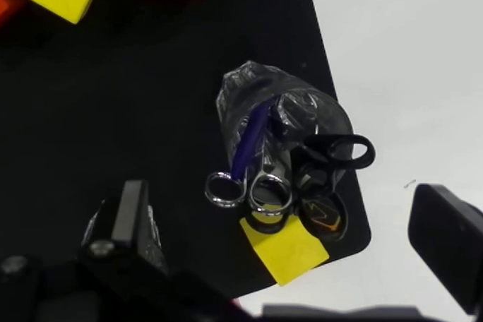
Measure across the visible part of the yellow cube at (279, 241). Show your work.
True span ≈ 4.5 cm
Opposite edges: (258, 256), (303, 226)
Apparent span = sqrt((303 - 258)^2 + (256 - 226)^2) = 54 px
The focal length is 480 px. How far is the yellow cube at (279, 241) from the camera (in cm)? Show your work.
Depth = focal length * true span / apparent span = 480 * 4.5 / 54 = 40.0 cm
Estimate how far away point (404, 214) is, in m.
0.462
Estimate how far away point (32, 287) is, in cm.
10.0
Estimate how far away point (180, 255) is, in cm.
45.8
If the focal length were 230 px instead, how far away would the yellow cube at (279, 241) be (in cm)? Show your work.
Depth = focal length * true span / apparent span = 230 * 4.5 / 54 = 19.2 cm
